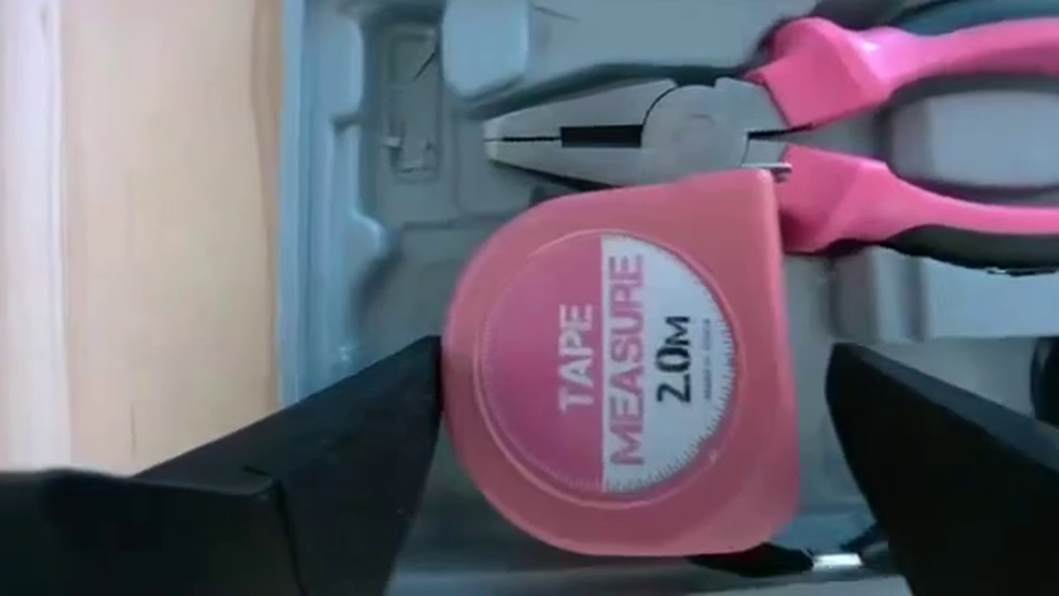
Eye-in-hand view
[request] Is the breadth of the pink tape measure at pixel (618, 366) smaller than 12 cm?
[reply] yes
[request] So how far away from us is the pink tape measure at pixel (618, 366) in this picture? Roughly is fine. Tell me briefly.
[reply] Looking through the camera, the pink tape measure at pixel (618, 366) is about 9 cm away.
